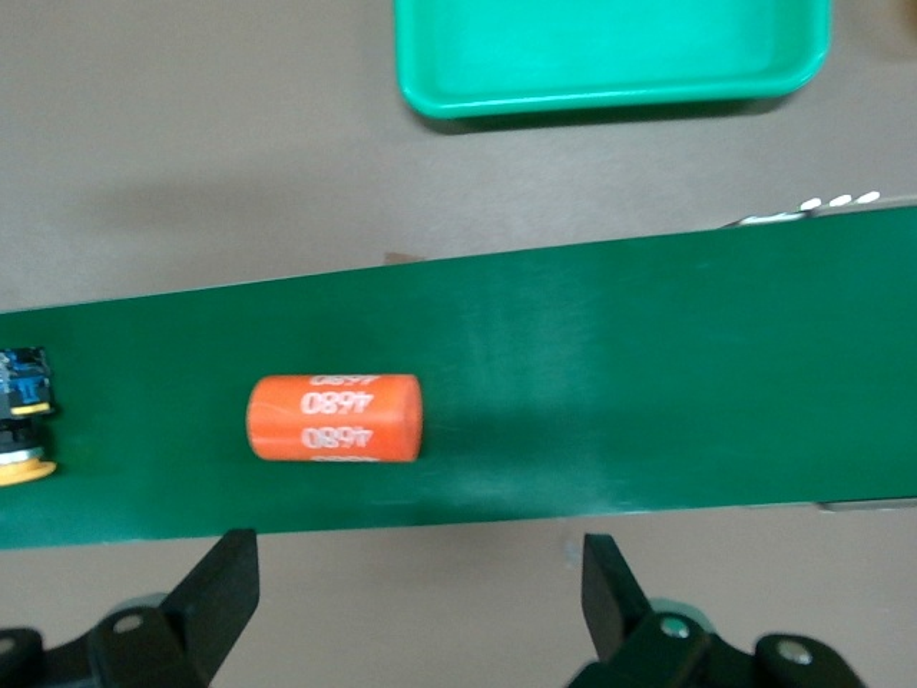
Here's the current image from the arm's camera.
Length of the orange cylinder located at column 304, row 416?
9.2 centimetres.
